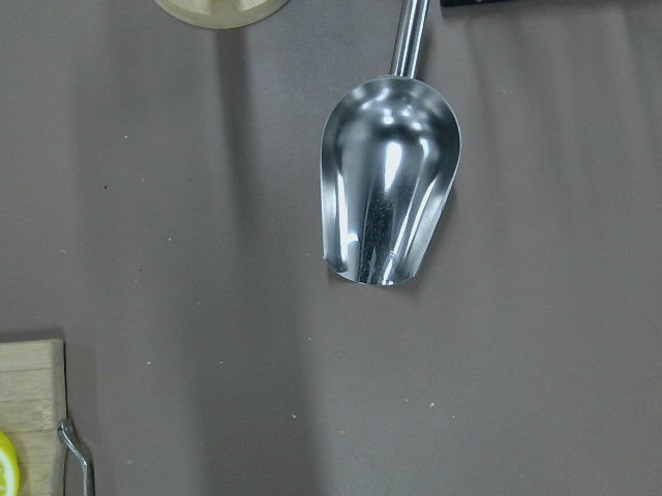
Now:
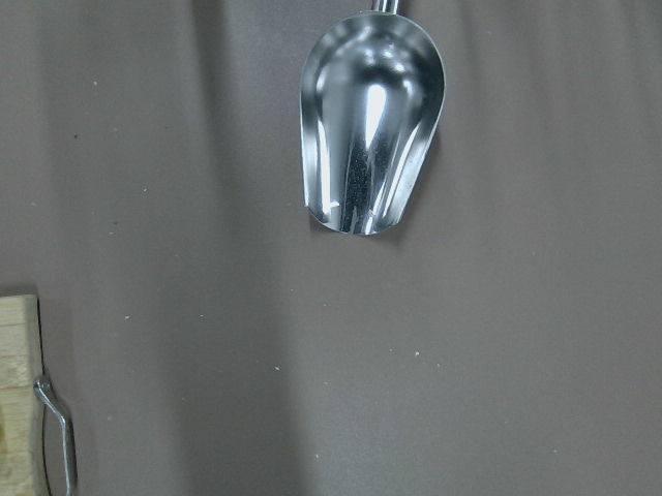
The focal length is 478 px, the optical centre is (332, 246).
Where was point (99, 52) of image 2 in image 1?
[130, 107]
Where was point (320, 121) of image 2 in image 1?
[339, 174]
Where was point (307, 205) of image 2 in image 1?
[325, 256]
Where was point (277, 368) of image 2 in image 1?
[294, 416]
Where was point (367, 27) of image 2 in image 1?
[386, 89]
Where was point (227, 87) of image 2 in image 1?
[250, 141]
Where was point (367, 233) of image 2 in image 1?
[384, 283]
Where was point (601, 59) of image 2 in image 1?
[613, 116]
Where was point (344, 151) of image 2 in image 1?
[362, 204]
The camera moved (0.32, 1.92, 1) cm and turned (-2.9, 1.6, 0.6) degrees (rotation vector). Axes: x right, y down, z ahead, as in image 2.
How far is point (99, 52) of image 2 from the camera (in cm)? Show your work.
Same point in image 1: (130, 107)
Lens distortion: small
Corrected for the turn = (130, 107) rotated by (2.9, -1.6, -0.6) degrees = (109, 81)
Disparity in y = 81 - 52 = 29 px
Pixels from centre = 81 - 246 = -165 px
Depth = (focal length · move down - pixels from centre · move ahead) / disparity = (478 · 1.92 - (-165) · 1) / 29 = (917.76 - (-165)) / 29 = 1082.76 / 29 = 37.3 cm
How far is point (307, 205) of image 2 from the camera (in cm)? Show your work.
Same point in image 1: (325, 256)
Lens distortion: small
Corrected for the turn = (325, 256) rotated by (2.9, -1.6, -0.6) degrees = (312, 232)
Disparity in y = 232 - 205 = 27 px
Pixels from centre = 232 - 246 = -14 px
Depth = (focal length · move down - pixels from centre · move ahead) / disparity = (478 · 1.92 - (-14) · 1) / 27 = (917.76 - (-14)) / 27 = 931.76 / 27 = 34.5 cm
